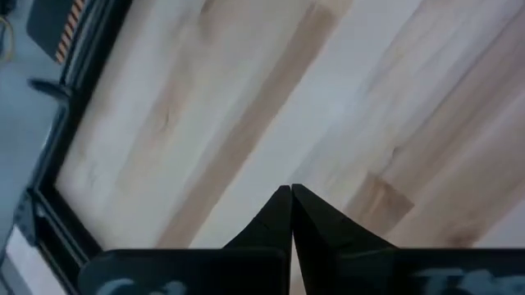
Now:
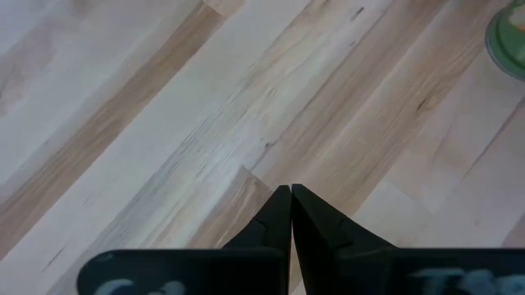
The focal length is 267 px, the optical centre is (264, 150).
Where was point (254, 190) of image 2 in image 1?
[383, 194]
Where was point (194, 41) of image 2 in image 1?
[310, 48]
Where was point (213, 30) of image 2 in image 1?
[328, 33]
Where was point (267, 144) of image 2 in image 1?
[395, 148]
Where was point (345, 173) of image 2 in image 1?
[491, 177]
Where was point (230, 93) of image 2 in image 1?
[352, 99]
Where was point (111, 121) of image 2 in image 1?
[247, 135]
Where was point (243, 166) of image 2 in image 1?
[370, 172]
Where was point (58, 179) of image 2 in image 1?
[216, 184]
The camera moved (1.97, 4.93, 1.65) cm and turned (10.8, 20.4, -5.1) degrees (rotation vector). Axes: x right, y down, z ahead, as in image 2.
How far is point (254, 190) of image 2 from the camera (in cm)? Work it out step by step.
In image 1: (383, 194)
Lens distortion: small
Corrected for the turn = (383, 194) rotated by (-10.8, -20.4, 5.1) degrees = (278, 248)
Shift in y = 248 - 190 = 58 px
Pixels from centre = 248 - 150 = 98 px
Depth = (focal length * move down - pixels from centre * move ahead) / shift = (267 * 4.93 - 98 * 1.65) / 58 = (1316.31 - 161.7) / 58 = 1154.61 / 58 = 19.9 cm
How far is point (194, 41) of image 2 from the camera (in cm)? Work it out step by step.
In image 1: (310, 48)
Lens distortion: small
Corrected for the turn = (310, 48) rotated by (-10.8, -20.4, 5.1) degrees = (220, 103)
Shift in y = 103 - 41 = 62 px
Pixels from centre = 103 - 150 = -47 px
Depth = (focal length * move down - pixels from centre * move ahead) / shift = (267 * 4.93 - (-47) * 1.65) / 62 = (1316.31 - (-77.55)) / 62 = 1393.86 / 62 = 22.5 cm
